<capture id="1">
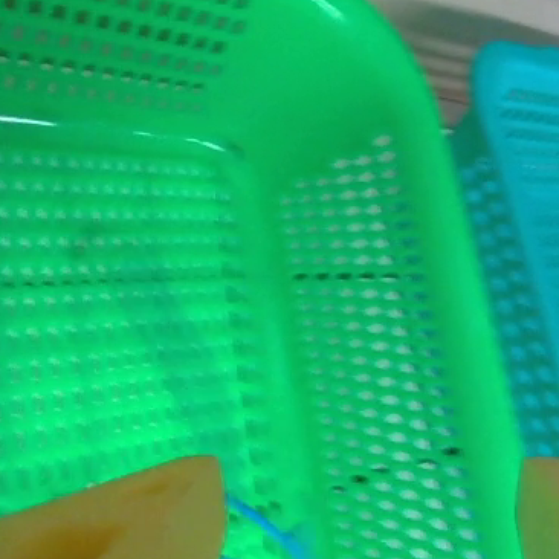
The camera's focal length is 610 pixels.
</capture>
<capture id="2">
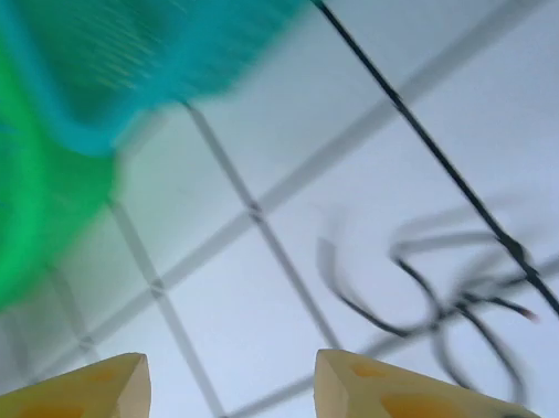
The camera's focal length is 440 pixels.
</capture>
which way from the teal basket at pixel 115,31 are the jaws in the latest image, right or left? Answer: right
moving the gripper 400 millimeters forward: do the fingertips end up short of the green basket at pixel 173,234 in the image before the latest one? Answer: No
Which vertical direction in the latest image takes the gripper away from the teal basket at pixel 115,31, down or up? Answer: down
